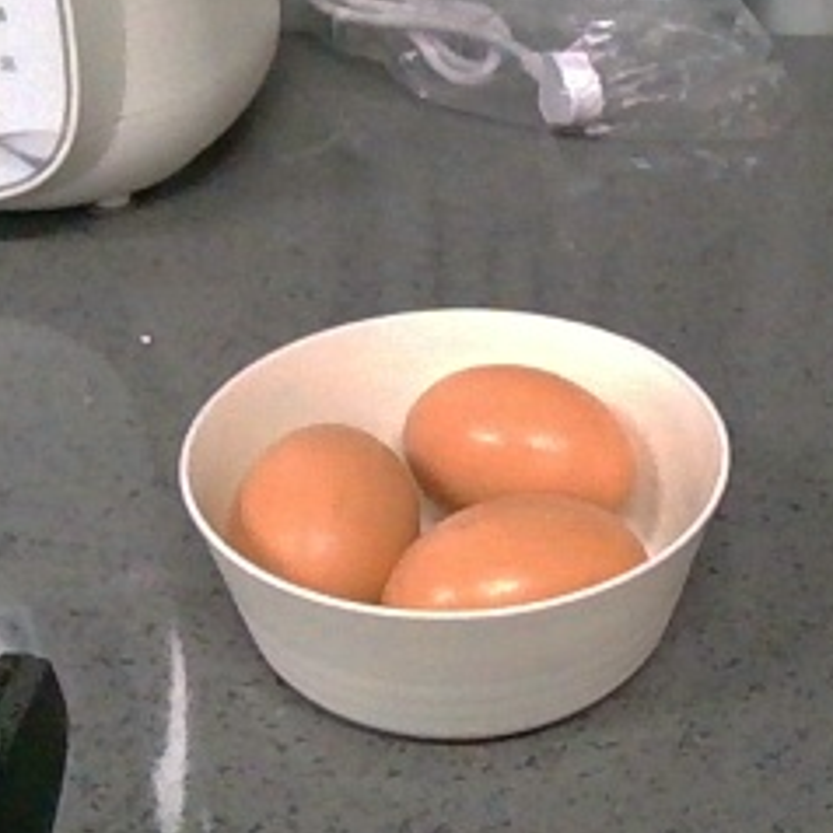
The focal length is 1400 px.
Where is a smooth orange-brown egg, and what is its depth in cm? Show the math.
Pixel: (495, 432)
Edges: (404, 437), (628, 437)
Apparent span = 628 - 404 = 224 px
Physical span ≈ 5.4 cm
Depth = focal length * physical span / apparent span = 1400 * 5.4 / 224 = 33.8 cm
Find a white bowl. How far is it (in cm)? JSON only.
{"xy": [393, 670], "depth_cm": 26.9}
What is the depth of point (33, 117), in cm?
47.0
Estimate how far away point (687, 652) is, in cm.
31.4
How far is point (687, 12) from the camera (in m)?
0.598
